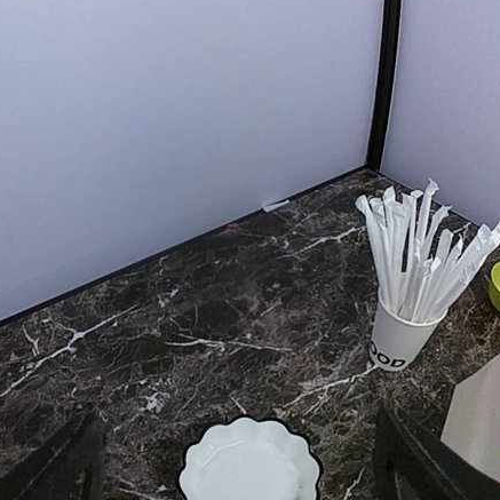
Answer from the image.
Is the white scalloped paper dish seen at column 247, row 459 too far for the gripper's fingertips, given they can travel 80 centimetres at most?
No
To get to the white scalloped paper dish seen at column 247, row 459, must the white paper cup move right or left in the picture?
left
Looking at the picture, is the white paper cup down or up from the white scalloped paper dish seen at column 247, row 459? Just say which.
up
